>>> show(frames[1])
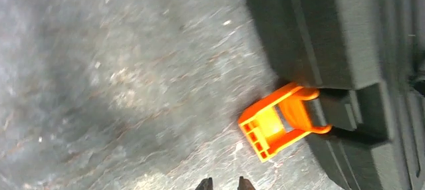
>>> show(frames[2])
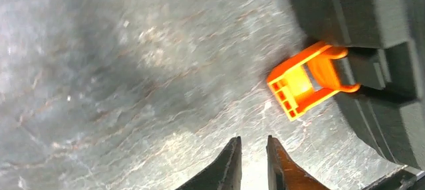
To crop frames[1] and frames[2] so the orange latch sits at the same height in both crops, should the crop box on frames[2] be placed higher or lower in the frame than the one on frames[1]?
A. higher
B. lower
A

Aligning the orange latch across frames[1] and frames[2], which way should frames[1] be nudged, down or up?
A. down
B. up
B

